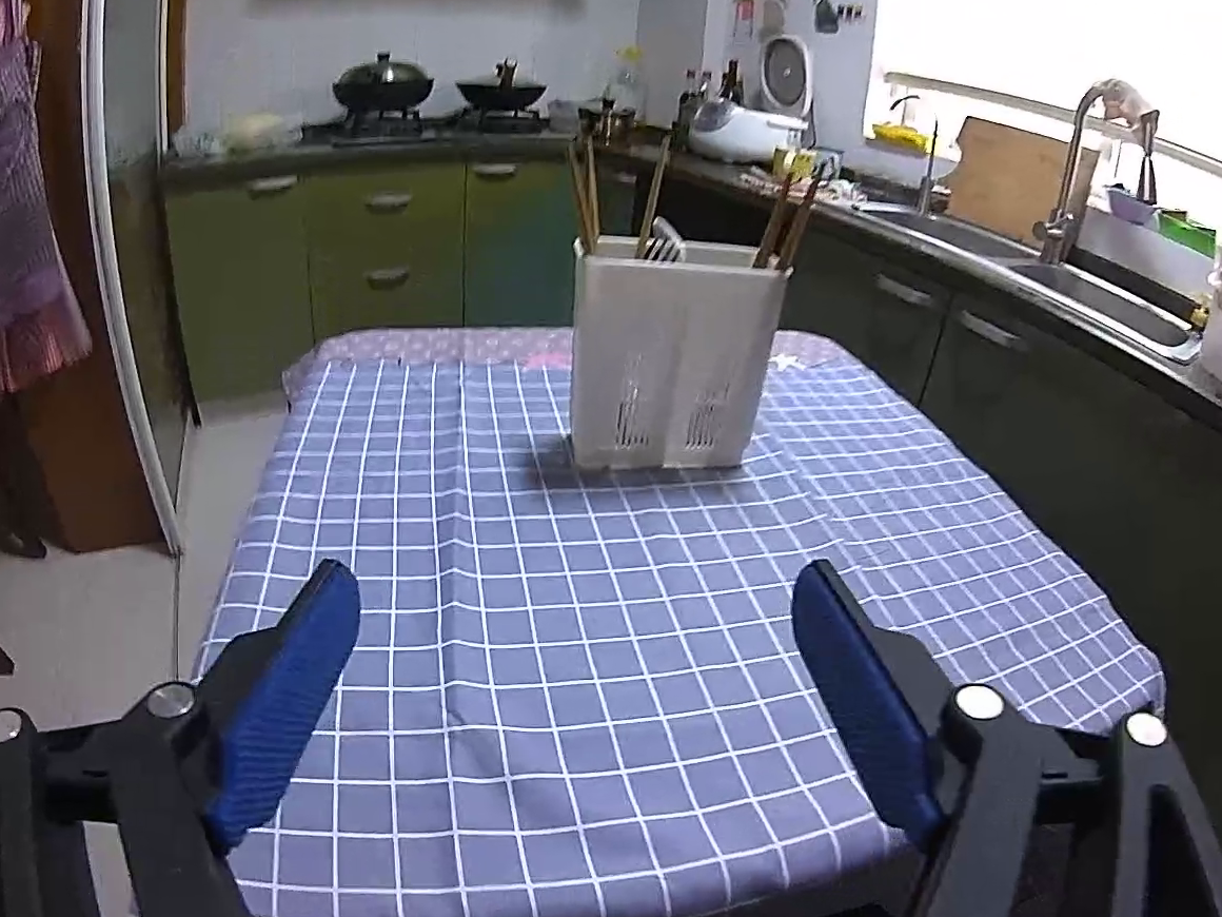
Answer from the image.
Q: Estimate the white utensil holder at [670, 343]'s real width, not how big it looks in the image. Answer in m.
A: 0.138 meters, roughly.
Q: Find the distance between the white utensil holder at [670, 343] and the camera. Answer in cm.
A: About 43.2 centimeters.
